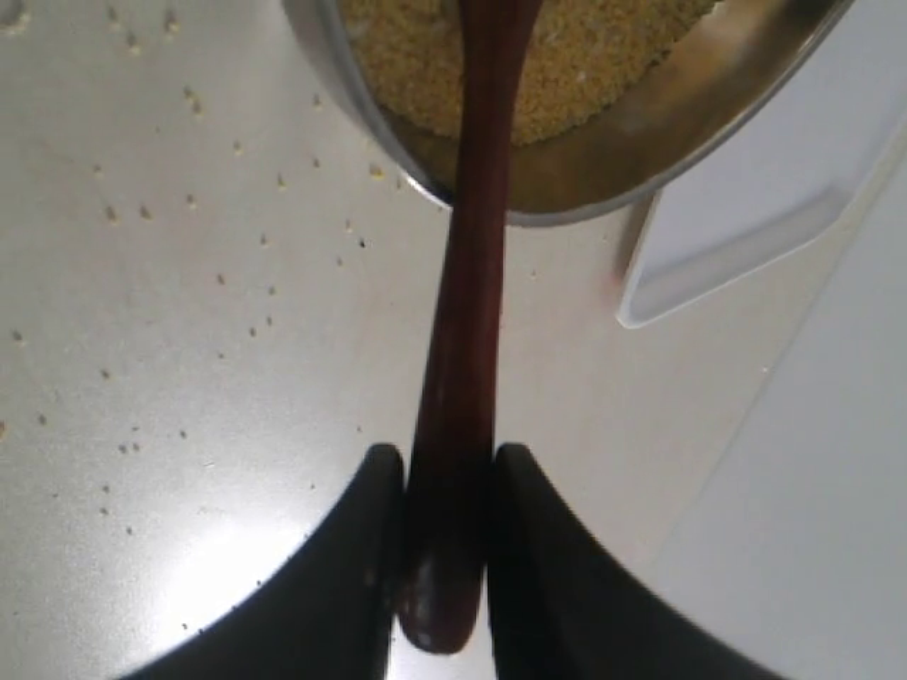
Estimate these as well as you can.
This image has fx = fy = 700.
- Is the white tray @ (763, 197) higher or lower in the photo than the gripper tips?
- Higher.
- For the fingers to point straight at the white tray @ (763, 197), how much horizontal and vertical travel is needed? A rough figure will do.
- 0.16 m right, 0.00 m up.
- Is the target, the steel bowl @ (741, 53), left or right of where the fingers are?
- Right.
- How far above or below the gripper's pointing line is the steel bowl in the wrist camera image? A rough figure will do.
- 0.07 m up.
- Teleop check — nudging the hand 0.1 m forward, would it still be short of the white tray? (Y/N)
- Y.
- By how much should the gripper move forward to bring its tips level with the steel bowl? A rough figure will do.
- Approximately 0.07 m.
